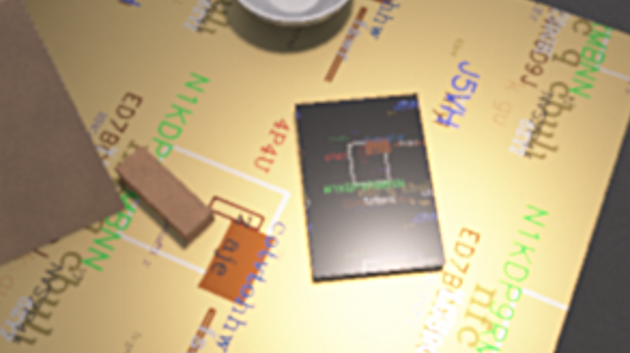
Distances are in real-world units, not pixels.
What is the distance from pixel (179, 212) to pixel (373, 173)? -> about 20.0 centimetres
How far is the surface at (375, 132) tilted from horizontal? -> about 0 degrees
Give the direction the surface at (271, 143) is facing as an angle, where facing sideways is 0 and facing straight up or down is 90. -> about 90 degrees
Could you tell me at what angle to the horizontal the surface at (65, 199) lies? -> about 62 degrees
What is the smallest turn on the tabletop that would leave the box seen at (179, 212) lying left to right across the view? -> about 43 degrees
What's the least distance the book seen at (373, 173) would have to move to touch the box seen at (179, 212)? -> about 9.2 centimetres
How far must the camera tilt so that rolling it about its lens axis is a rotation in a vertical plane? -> about 65 degrees
